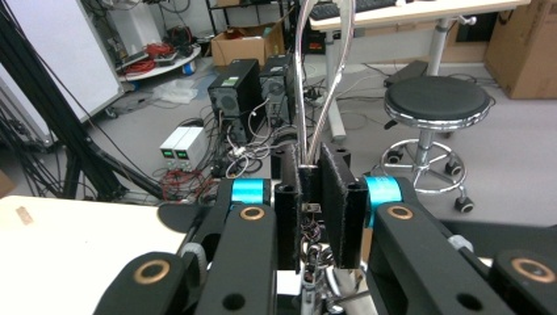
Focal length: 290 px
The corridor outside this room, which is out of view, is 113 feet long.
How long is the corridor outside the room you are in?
The corridor outside is 113 feet long.
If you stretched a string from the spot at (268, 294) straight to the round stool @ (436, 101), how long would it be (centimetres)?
101.5 cm.
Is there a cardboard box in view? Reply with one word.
Yes
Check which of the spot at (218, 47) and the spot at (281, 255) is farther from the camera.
The spot at (218, 47).
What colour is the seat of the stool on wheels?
The stool's seat is black.
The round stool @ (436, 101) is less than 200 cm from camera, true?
Yes.
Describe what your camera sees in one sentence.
My black gripper is holding something metallic and shiny above a pale table, with a cluttered room of cables, boxes, electronics and a wheeled stool behind it.
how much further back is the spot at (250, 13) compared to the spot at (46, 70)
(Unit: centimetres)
155.3 cm.
